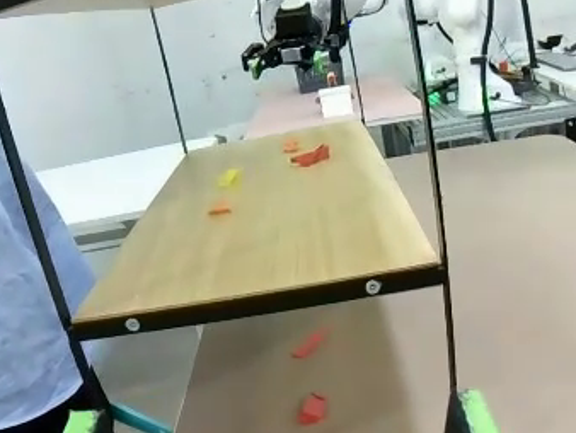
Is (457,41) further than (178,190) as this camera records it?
Yes

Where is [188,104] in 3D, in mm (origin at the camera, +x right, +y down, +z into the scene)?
(-572, -654, 3502)

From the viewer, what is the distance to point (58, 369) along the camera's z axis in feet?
1.778

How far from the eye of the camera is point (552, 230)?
0.690 metres

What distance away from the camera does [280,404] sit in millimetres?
479

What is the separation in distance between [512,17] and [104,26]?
85.09 inches

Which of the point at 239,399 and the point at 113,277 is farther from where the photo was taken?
the point at 239,399

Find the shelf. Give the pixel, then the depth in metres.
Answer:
[263,222], 0.406 metres

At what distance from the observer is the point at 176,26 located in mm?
3360

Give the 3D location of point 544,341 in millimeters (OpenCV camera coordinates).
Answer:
(219, 103, 485)

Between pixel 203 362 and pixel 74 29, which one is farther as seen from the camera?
pixel 74 29

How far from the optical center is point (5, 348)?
49.2 cm

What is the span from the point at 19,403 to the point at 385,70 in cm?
287.0

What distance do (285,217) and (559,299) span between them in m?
0.304

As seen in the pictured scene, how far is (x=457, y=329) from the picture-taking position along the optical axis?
0.535m

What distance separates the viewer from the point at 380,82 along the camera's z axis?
2.463m

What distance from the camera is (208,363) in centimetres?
55.4

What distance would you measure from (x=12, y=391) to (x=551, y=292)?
51.1cm
